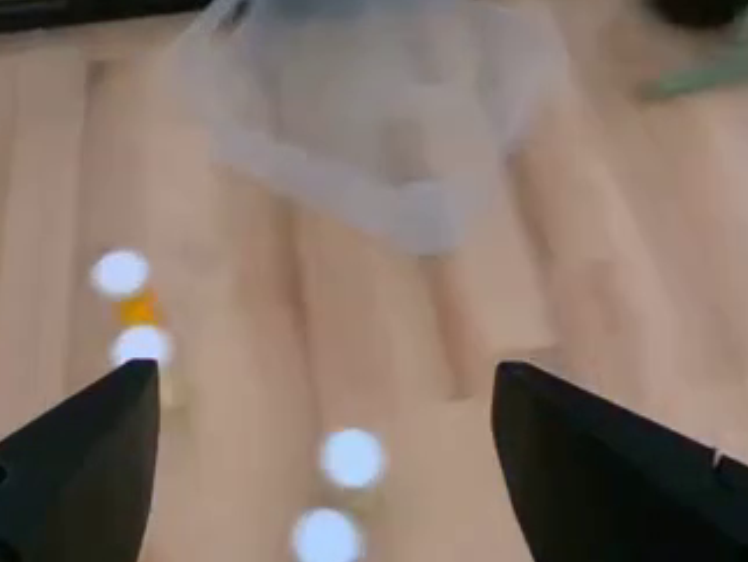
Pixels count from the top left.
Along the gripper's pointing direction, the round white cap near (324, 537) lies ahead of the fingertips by 6.2 in.
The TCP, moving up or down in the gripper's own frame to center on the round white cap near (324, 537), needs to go 6.4 in down.
